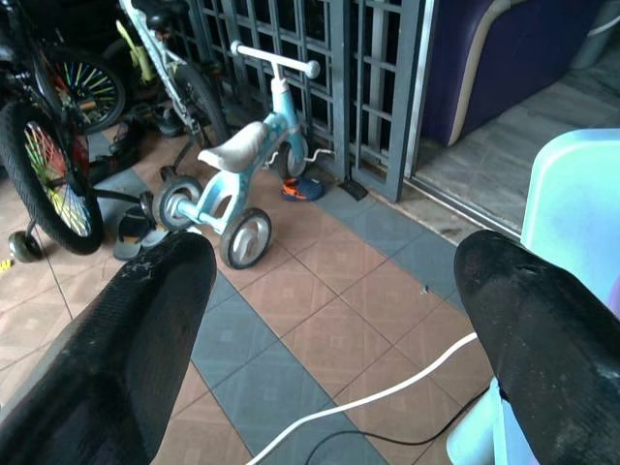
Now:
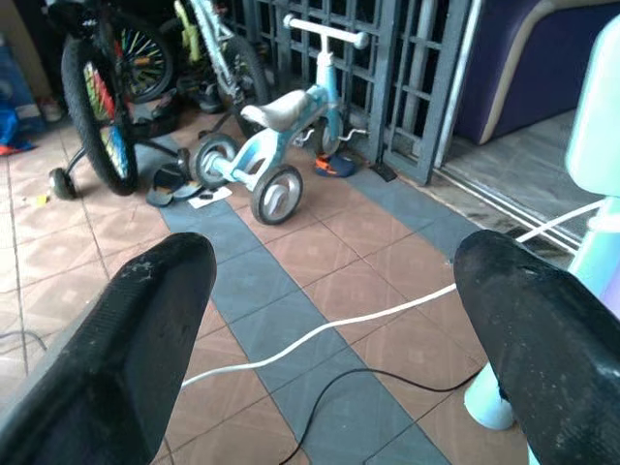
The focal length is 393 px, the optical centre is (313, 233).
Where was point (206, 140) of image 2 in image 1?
[168, 186]
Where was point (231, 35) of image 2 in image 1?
[179, 60]
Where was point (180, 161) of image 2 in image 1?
[144, 206]
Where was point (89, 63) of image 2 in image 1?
[29, 123]
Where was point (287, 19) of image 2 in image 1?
[234, 46]
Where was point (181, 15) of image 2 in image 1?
[125, 36]
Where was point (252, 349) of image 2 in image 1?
[236, 415]
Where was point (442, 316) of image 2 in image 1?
[421, 354]
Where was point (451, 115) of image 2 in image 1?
[415, 127]
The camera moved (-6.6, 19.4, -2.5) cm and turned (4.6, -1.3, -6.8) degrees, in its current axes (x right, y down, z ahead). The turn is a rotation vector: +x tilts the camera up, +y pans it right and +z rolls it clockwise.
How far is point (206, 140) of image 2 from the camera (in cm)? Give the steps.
Match in image 1: (168, 186)
Lens distortion: small
Without the rotation = (168, 186) rotated by (-4.6, 1.3, 6.8) degrees = (184, 202)
Shift in y = 202 − 140 = 62 px
Pixels from centre = 202 − 233 = -31 px
Depth = (focal length × move down − pixels from centre × move ahead) / shift = (393 × 19.4 − (-31) × (-2.5)) / 62 = (7624.2 − 77.5) / 62 = 7546.7 / 62 = 121.7 cm
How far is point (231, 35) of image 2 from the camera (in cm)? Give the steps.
Match in image 1: (179, 60)
Lens distortion: small
Without the rotation = (179, 60) rotated by (-4.6, 1.3, 6.8) degrees = (212, 84)
Shift in y = 84 − 35 = 49 px
Pixels from centre = 84 − 233 = -149 px
Depth = (focal length × move down − pixels from centre × move ahead) / shift = (393 × 19.4 − (-149) × (-2.5)) / 49 = (7624.2 − 372.5) / 49 = 7251.7 / 49 = 148.0 cm
